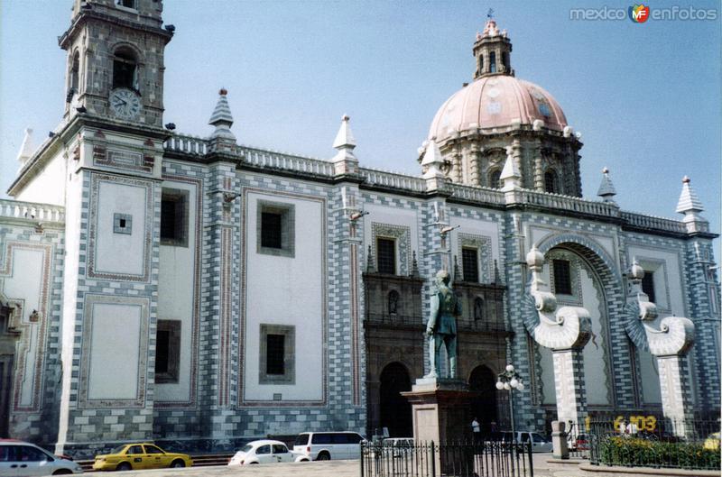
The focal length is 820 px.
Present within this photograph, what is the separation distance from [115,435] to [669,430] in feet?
72.4

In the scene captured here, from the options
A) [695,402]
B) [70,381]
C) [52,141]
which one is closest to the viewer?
[70,381]

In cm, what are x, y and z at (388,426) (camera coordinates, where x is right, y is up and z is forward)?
(110, -755, 3288)

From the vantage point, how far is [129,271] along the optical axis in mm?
26734

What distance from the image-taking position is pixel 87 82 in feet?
90.0

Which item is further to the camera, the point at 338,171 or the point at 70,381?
the point at 338,171

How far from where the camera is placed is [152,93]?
28797 mm

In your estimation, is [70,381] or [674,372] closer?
[70,381]

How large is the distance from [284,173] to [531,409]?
1480 cm

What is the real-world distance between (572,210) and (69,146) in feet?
75.8

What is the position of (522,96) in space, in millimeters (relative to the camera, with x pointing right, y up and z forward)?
(8938, 7911, 45562)

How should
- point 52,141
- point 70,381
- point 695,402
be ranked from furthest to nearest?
point 695,402 → point 52,141 → point 70,381

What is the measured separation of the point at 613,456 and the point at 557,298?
20.5m

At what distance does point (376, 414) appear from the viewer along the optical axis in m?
32.0

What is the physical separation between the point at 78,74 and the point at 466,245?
17.6 m

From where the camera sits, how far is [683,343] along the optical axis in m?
32.4

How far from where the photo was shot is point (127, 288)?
87.1 ft

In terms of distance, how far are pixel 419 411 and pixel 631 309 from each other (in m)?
23.8

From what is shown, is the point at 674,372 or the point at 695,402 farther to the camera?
the point at 695,402

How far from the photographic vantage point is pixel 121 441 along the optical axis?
25188 mm

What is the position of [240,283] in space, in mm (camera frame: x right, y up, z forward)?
(-4404, -1649, 30016)

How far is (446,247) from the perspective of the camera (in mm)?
35125

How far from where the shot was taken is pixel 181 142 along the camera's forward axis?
3030 cm
